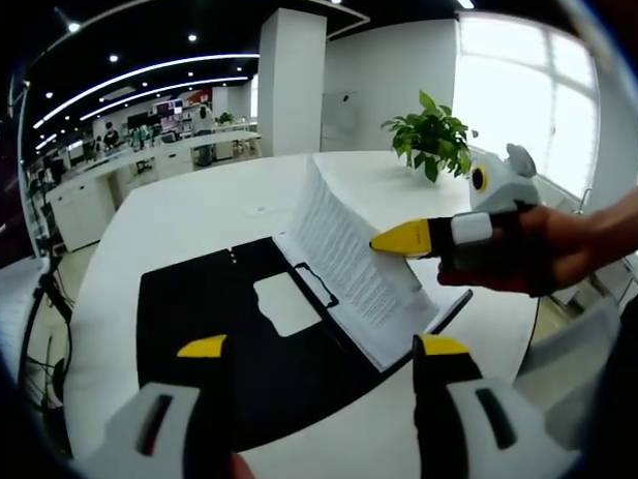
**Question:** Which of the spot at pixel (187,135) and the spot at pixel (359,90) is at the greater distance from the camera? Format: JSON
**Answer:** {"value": "spot at pixel (187,135)"}

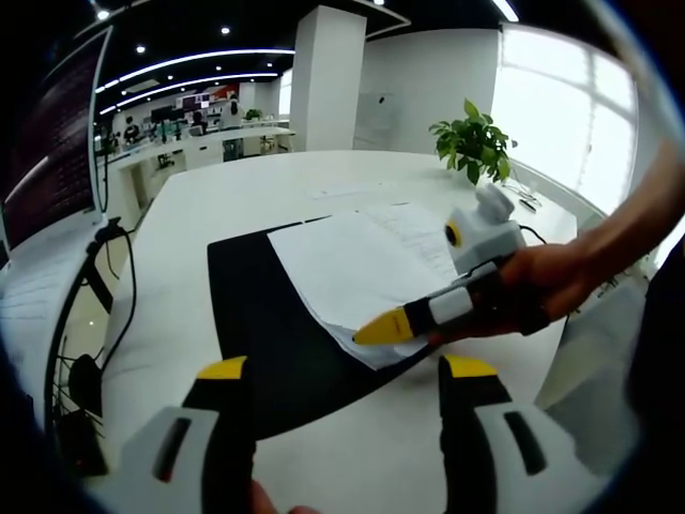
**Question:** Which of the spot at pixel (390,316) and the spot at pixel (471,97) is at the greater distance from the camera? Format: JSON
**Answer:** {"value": "spot at pixel (471,97)"}

